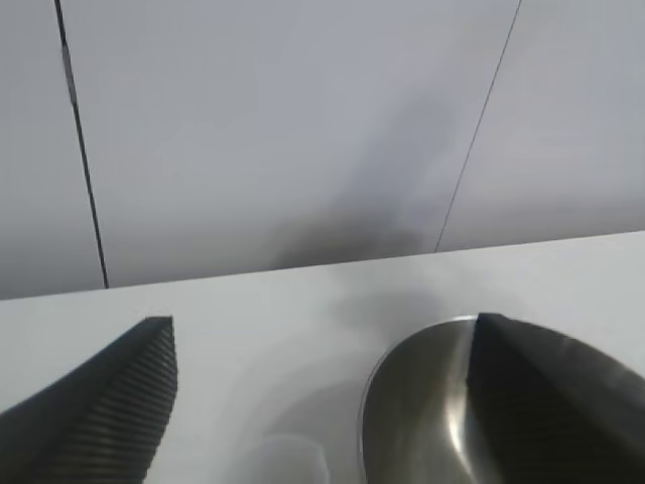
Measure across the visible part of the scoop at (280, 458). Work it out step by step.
Physical size ≈ 5.7 cm
Edges: (240, 458), (325, 458)
Size in the image = 325 - 240 = 85 px
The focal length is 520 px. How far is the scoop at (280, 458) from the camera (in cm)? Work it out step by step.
Distance = focal length × physical size / size in the image = 520 × 5.7 / 85 = 34.9 cm
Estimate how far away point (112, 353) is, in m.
0.099
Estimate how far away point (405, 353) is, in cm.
32.9
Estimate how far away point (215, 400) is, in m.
0.385
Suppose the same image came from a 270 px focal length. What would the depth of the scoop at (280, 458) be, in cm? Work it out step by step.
Distance = focal length × physical size / size in the image = 270 × 5.7 / 85 = 18.1 cm
